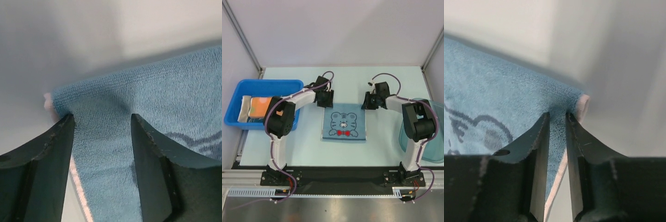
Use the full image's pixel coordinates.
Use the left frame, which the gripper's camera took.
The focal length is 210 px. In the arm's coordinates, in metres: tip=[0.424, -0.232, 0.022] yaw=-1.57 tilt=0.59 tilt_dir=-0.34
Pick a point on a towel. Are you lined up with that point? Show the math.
Towel: pixel (189, 86)
Going straight down, the gripper lands at: (98, 114)
Offset right in the picture ~ 0.069 m
Offset up in the picture ~ 0.017 m
Picture right, in the arm's axes = (cos(yaw), sin(yaw)) = (cos(-1.57), sin(-1.57)) = (0.001, -1.000)
Picture up, in the arm's axes = (-sin(yaw), cos(yaw)) = (1.000, 0.001)
Move = offset right * picture right + offset up * picture up = 0.069 * (0.001, -1.000) + 0.017 * (1.000, 0.001) = (0.017, -0.069) m
New position = tip + move = (0.424, -0.232) + (0.017, -0.069) = (0.441, -0.301) m
Distance to move = sqrt(0.017**2 + (-0.069)**2) = 0.071 m
Lined up (within 0.02 m)? 0.071 >= 0.02, so no
